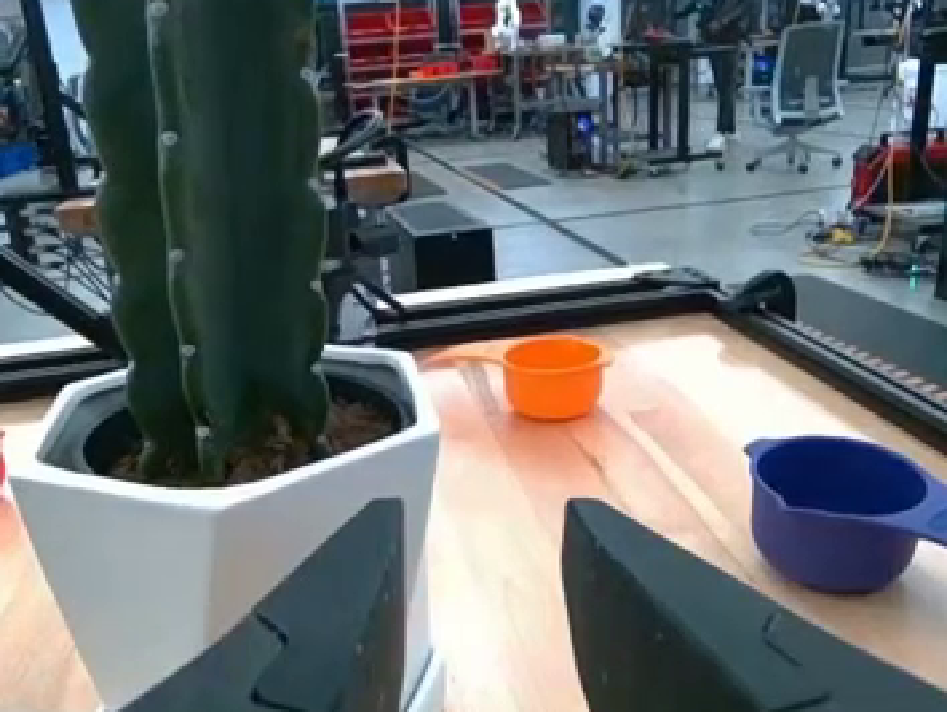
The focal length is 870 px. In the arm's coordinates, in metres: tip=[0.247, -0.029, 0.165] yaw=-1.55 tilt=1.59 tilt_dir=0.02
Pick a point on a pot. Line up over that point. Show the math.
Pot: at (164, 560)
Spot straight below the gripper: below the image
Error right in the image ~ -0.086 m
Error up in the image ~ 0.112 m
Image right, in the arm's axes = (cos(yaw), sin(yaw)) = (cos(-1.55), sin(-1.55)) = (0.021, -1.000)
Image up, in the arm's axes = (-sin(yaw), cos(yaw)) = (1.000, 0.021)
Move = error right * image right + error up * image up = -0.086 * (0.021, -1.000) + 0.112 * (1.000, 0.021) = (0.110, 0.088) m
Goal = tip + move = (0.247, -0.029) + (0.110, 0.088) = (0.357, 0.059) m
Length of the move = sqrt(0.110**2 + 0.088**2) = 0.141 m
Lined up to begin with (within 0.02 m)? 0.141 >= 0.02, so no
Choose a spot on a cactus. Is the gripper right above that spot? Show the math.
Cactus: at (207, 113)
Spot straight below the gripper: below the image
Error right in the image ~ -0.061 m
Error up in the image ~ 0.141 m
Image right, in the arm's axes = (cos(yaw), sin(yaw)) = (cos(-1.55), sin(-1.55)) = (0.021, -1.000)
Image up, in the arm's axes = (-sin(yaw), cos(yaw)) = (1.000, 0.021)
Move = error right * image right + error up * image up = -0.061 * (0.021, -1.000) + 0.141 * (1.000, 0.021) = (0.140, 0.064) m
Goal = tip + move = (0.247, -0.029) + (0.140, 0.064) = (0.387, 0.035) m
Length of the move = sqrt(0.140**2 + 0.064**2) = 0.154 m
Lined up (within 0.02 m)? 0.154 >= 0.02, so no
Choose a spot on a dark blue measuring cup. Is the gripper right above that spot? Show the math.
Dark blue measuring cup: at (835, 550)
Spot straight below the gripper: below the image
Error right in the image ~ 0.158 m
Error up in the image ~ 0.236 m
Image right, in the arm's axes = (cos(yaw), sin(yaw)) = (cos(-1.55), sin(-1.55)) = (0.021, -1.000)
Image up, in the arm's axes = (-sin(yaw), cos(yaw)) = (1.000, 0.021)
Move = error right * image right + error up * image up = 0.158 * (0.021, -1.000) + 0.236 * (1.000, 0.021) = (0.239, -0.153) m
Goal = tip + move = (0.247, -0.029) + (0.239, -0.153) = (0.486, -0.182) m
Length of the move = sqrt(0.239**2 + (-0.153)**2) = 0.284 m
Lined up (within 0.02 m)? 0.284 >= 0.02, so no
